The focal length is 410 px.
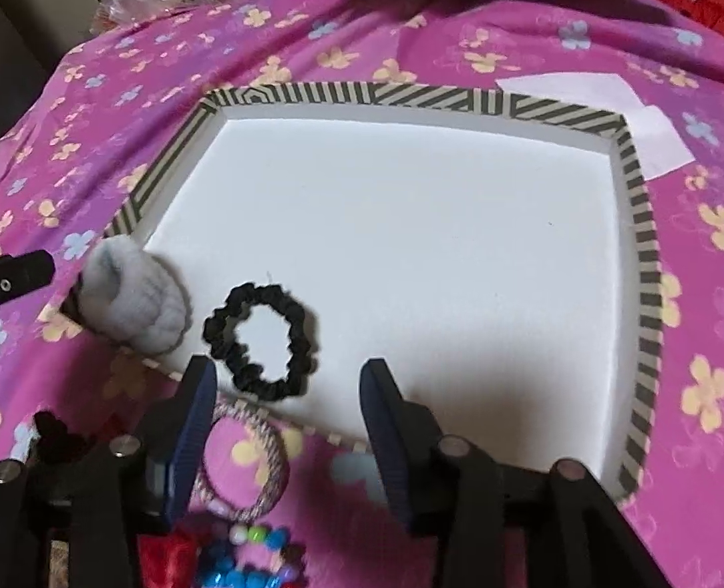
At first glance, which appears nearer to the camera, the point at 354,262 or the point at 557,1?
the point at 354,262

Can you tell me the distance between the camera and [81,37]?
1087 millimetres

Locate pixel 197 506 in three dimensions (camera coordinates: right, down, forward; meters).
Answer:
(-0.080, 0.114, 0.181)

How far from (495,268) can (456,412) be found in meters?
0.08

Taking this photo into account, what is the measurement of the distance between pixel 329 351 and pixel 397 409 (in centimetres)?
12.0

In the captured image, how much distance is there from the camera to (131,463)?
67mm

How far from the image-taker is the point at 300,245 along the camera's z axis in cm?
25.1

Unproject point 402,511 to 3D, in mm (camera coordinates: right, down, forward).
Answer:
(10, 44, 75)

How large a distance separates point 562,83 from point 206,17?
56.6cm

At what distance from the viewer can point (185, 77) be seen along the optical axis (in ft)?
1.35

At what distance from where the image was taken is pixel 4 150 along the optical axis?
44.7 cm

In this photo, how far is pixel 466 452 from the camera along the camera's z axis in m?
0.08

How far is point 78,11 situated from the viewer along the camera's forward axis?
3.197ft

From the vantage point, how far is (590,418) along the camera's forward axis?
0.17 metres

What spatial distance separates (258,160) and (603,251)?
0.834 feet

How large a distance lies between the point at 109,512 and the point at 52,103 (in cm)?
71.7

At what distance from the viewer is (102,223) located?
0.30 m

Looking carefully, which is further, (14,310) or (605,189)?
(14,310)

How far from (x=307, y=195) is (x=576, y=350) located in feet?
0.64

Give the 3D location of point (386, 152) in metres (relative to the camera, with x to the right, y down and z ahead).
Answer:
(0.019, -0.099, 0.277)

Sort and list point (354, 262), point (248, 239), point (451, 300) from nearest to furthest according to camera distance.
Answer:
point (451, 300) < point (354, 262) < point (248, 239)

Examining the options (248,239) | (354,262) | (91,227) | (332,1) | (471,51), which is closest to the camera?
(354,262)

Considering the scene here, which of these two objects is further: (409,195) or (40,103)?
(40,103)
